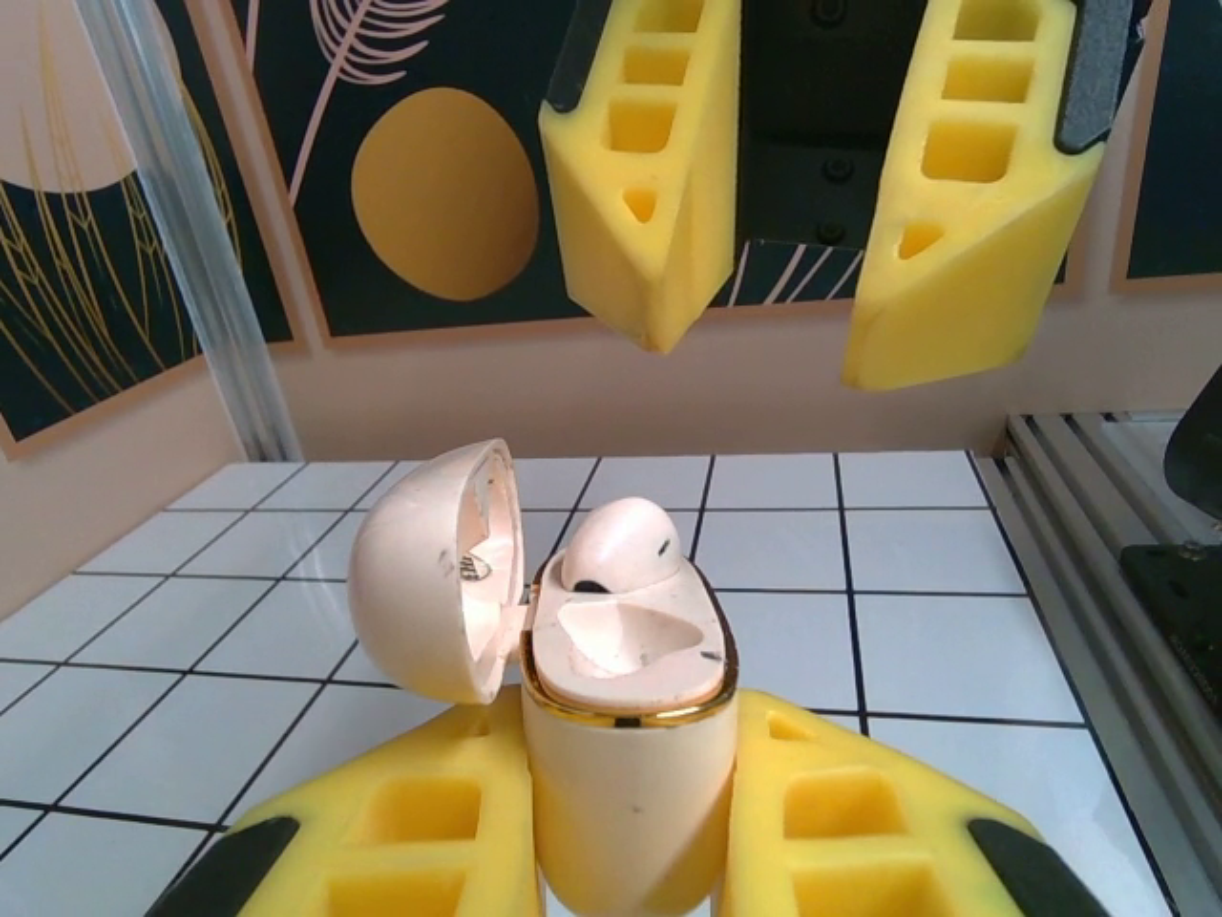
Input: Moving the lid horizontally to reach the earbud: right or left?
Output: right
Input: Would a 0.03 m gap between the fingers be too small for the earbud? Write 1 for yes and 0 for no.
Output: 0
